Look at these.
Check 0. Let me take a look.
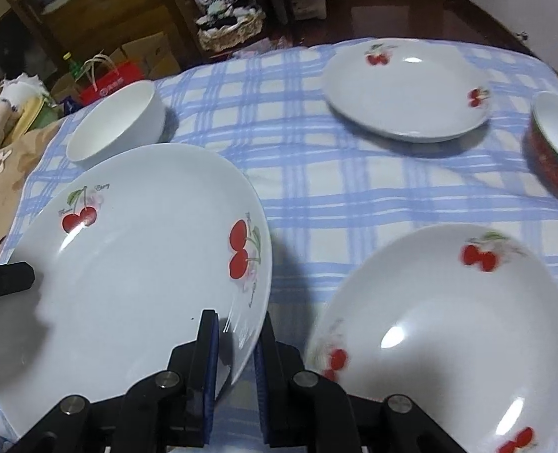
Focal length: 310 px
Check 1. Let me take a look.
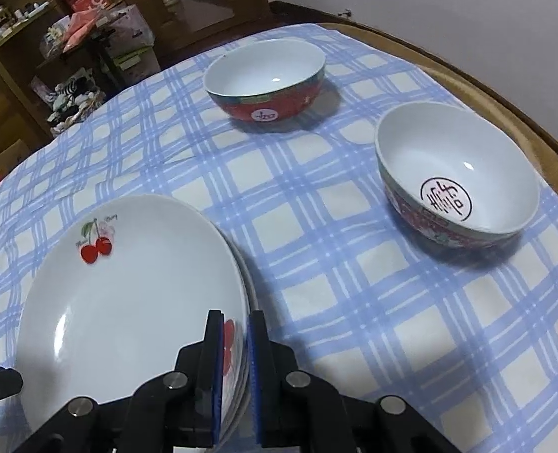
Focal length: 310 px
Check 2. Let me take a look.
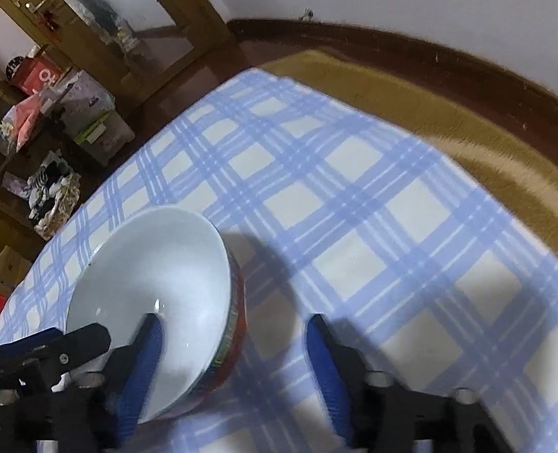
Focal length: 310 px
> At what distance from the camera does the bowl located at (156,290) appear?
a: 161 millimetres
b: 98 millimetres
a
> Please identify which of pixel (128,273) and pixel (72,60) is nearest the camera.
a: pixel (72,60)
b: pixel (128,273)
b
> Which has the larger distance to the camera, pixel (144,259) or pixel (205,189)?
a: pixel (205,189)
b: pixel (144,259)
a
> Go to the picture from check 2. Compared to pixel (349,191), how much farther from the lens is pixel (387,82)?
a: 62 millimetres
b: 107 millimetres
a
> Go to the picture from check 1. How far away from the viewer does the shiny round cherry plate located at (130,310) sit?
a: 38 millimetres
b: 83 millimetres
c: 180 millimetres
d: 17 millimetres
c
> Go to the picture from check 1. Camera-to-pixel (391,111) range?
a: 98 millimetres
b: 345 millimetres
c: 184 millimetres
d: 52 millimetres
c
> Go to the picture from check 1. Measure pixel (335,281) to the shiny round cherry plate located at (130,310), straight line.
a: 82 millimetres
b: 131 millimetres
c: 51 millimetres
b
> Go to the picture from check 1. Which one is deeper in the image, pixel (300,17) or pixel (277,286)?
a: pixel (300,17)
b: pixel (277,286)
a
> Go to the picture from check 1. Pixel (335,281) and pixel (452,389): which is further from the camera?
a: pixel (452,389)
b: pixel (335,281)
b
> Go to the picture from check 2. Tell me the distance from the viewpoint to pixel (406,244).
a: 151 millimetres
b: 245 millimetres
a
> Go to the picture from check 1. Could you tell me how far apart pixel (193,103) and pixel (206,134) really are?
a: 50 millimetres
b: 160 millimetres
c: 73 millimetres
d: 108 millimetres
c
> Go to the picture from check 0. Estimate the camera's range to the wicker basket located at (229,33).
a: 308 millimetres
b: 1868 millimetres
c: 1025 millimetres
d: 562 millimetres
c
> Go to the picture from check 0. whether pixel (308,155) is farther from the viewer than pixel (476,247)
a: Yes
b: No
a
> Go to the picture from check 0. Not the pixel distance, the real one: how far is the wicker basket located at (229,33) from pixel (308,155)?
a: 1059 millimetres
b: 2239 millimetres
a
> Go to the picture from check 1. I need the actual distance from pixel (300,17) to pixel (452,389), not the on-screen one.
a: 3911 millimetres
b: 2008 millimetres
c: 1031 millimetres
b
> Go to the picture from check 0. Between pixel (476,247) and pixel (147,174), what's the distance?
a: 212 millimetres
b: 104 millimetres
a
